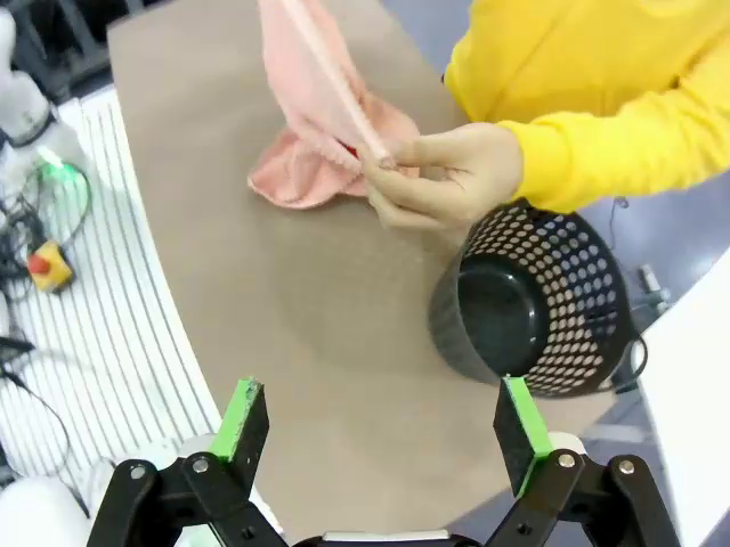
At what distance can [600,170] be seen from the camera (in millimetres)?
366

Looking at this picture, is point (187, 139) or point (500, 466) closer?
point (500, 466)

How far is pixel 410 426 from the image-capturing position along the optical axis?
1.929 feet

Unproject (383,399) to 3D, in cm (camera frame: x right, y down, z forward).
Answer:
(2.5, 17.2, 59.1)

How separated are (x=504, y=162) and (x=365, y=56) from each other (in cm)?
55.1

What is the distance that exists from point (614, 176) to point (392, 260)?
35.6cm

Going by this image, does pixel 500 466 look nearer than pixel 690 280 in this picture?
Yes

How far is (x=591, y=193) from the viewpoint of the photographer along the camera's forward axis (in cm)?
38.1

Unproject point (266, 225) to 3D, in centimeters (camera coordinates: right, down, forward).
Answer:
(-15.6, -8.9, 62.8)

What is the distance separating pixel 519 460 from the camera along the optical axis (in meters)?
0.116

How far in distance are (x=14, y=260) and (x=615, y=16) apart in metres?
1.169

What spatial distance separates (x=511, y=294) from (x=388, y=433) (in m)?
0.297

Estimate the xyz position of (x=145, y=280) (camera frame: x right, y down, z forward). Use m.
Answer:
(-0.424, -0.002, 0.716)

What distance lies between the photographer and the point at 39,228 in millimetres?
681

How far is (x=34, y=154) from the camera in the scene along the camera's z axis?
0.645m

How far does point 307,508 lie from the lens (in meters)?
0.540

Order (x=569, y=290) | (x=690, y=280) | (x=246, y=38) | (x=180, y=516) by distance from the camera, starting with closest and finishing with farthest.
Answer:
(x=180, y=516) → (x=569, y=290) → (x=246, y=38) → (x=690, y=280)

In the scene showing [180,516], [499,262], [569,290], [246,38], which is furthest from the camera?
[246,38]

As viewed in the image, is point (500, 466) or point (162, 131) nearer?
point (500, 466)

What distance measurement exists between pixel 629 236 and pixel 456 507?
1789 millimetres

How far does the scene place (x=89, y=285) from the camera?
0.696 meters

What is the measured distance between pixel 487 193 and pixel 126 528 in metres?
0.329

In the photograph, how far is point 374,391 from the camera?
1.944ft
